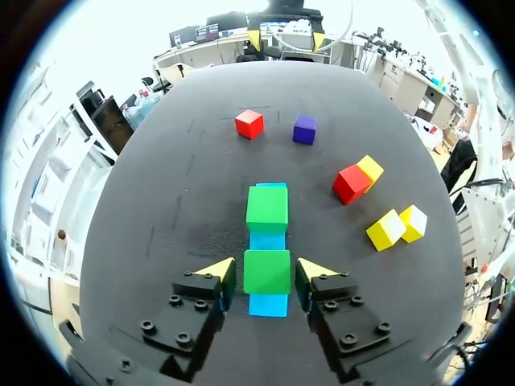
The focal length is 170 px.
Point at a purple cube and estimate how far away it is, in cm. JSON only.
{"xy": [304, 129], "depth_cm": 21.4}
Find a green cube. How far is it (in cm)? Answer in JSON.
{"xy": [267, 275], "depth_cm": 10.6}
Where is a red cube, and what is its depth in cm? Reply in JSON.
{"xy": [249, 121], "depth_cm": 22.5}
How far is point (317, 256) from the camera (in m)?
0.160
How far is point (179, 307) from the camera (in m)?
0.061
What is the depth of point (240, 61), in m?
1.613
